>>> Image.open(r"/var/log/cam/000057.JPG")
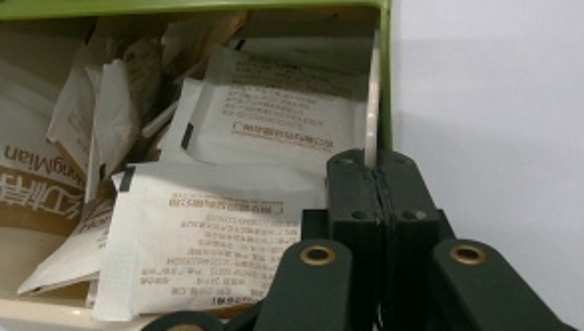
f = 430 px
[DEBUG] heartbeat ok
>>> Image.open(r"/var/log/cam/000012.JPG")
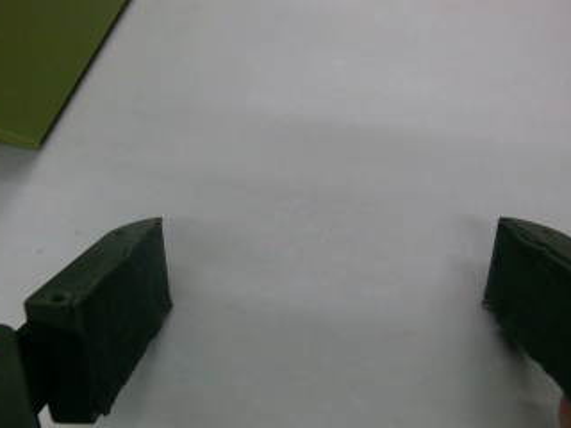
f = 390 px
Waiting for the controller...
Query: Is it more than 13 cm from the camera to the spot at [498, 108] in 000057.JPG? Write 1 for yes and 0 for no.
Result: 1
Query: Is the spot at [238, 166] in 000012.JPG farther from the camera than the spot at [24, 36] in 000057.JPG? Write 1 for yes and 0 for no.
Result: 0
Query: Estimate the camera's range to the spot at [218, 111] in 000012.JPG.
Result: 13.3 cm
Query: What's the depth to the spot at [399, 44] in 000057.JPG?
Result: 32.6 cm
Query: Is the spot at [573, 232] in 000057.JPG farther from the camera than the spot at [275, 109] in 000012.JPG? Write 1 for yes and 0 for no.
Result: 1
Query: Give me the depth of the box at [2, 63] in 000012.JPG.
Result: 10.7 cm
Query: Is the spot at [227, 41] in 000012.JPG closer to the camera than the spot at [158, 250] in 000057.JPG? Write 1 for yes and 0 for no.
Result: 0
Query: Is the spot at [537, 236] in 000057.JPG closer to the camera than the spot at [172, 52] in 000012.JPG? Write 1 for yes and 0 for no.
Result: 0
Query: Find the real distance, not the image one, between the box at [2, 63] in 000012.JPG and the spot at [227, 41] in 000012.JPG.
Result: 7.4 cm
